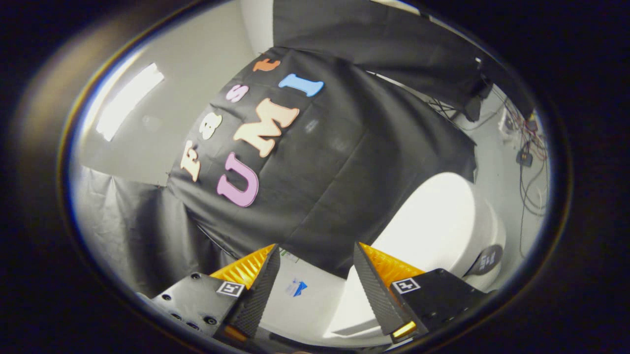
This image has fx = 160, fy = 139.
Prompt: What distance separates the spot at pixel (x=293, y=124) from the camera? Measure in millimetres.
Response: 776

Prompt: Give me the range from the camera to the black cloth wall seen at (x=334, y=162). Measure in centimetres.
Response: 73

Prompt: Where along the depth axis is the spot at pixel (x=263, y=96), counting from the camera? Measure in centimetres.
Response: 82

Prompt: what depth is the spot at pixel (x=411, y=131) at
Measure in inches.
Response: 26

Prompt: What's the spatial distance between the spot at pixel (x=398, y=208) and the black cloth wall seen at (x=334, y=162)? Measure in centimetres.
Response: 39

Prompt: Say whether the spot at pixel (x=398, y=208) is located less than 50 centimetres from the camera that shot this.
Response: No.

